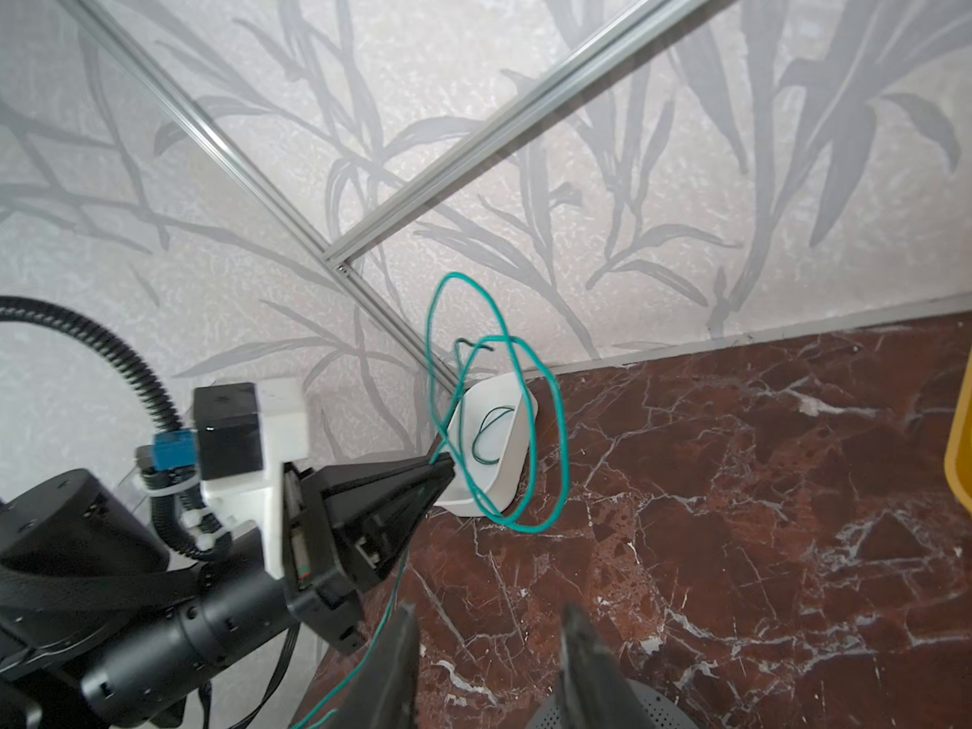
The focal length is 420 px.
L/R of the grey spool w.r.t. gripper: Right.
wrist-cam vertical offset from the tool axis to the grey spool: 0.271 m down.
the grey spool camera depth: 0.314 m.
